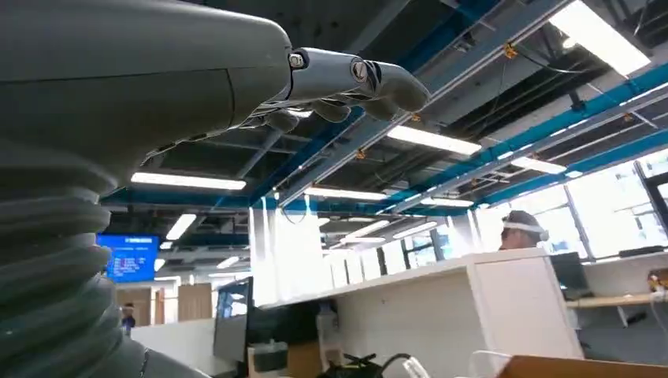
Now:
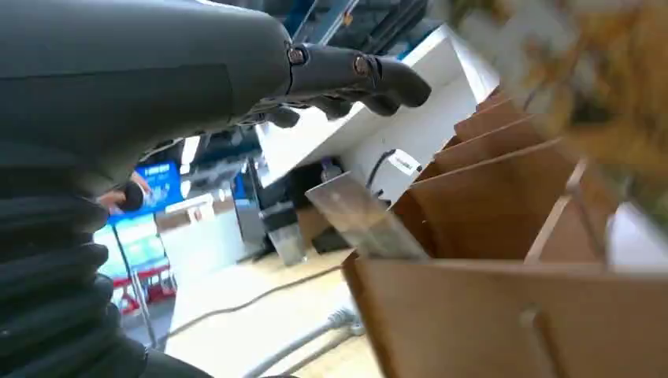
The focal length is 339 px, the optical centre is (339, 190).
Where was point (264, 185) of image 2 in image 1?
[256, 306]
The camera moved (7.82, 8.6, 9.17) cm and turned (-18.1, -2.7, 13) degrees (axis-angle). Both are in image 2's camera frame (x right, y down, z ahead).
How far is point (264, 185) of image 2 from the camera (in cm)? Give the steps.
Match in image 1: (256, 306)
Lens distortion: small
With the camera's turn undone = (256, 306) rotated by (18.1, 2.7, -13) degrees = (292, 208)
Shift in x = 292 - 264 = 28 px
Pixels from centre = 292 - 339 = -47 px
Depth = (focal length * move right - pixels from centre * move ahead) / shift = (339 * 7.82 - (-47) * 9.17) / 28 = (2650.98 - (-430.99)) / 28 = 3081.97 / 28 = 110.1 cm
